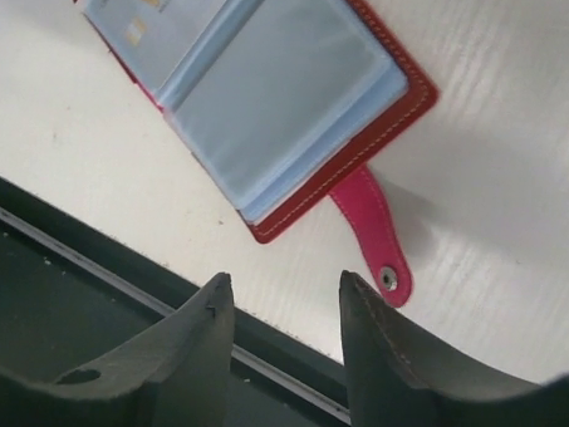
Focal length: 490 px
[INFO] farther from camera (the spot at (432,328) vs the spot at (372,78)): the spot at (432,328)
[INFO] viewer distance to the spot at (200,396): 9.0 centimeters
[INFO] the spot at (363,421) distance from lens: 9.8 centimeters
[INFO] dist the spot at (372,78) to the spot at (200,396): 13.2 centimeters
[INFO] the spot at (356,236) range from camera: 21.0 centimeters
